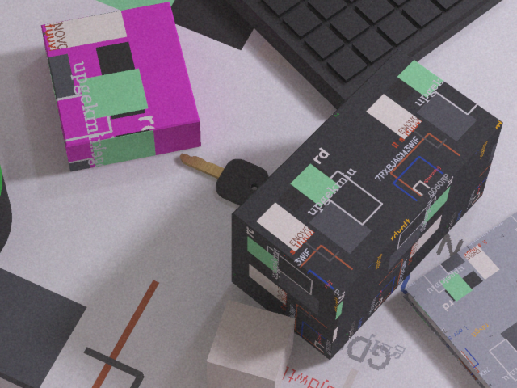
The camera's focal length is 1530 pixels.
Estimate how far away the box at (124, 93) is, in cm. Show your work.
Real span ≈ 8.4 cm
Opposite edges: (108, 13), (137, 157)
Span in pixels = √((137 - 108)² + (157 - 13)²) = 147 px
Distance = focal length · real span / span in pixels = 1530 · 8.4 / 147 = 87.4 cm
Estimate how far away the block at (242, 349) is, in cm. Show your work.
Real span ≈ 3.9 cm
Opposite edges: (213, 342), (286, 362)
Span in pixels = √((286 - 213)² + (362 - 342)²) = 76 px
Distance = focal length · real span / span in pixels = 1530 · 3.9 / 76 = 78.5 cm
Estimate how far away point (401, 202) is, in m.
0.740
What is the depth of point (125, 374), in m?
0.776
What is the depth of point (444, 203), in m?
0.770
